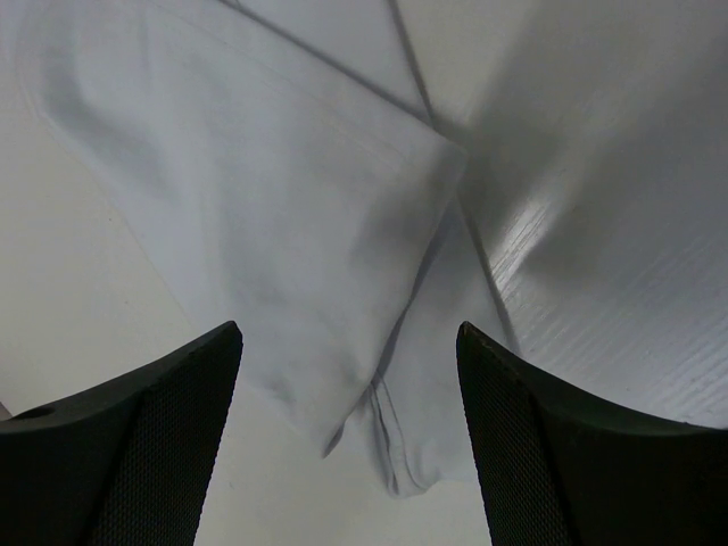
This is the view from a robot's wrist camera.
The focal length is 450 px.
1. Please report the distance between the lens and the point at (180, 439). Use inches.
Along the camera's viewing axis, the point at (180, 439) is 3.9 inches out.
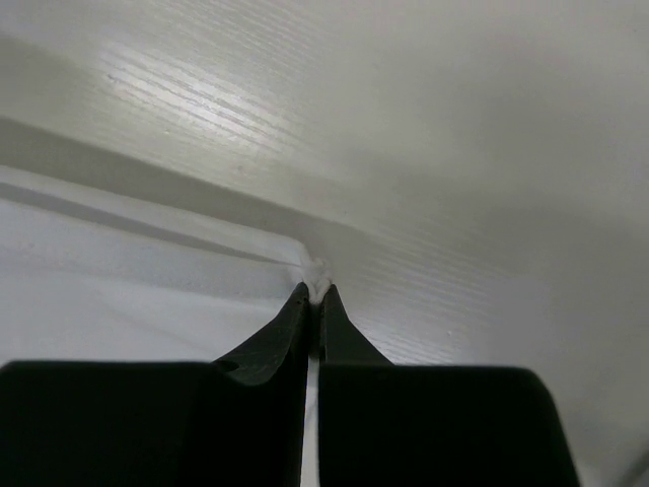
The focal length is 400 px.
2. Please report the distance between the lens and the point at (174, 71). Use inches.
Along the camera's viewing axis, the point at (174, 71) is 6.3 inches out.
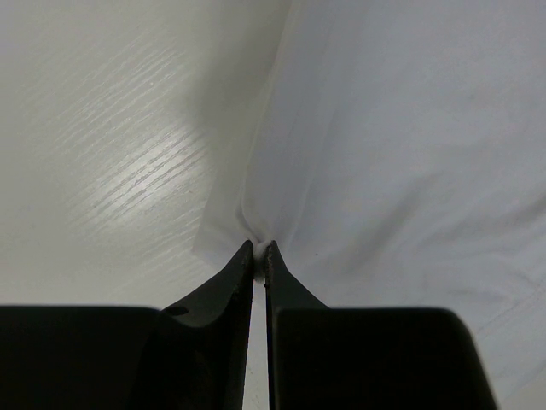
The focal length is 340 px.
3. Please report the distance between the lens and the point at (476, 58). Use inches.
Along the camera's viewing axis, the point at (476, 58) is 6.5 inches out.
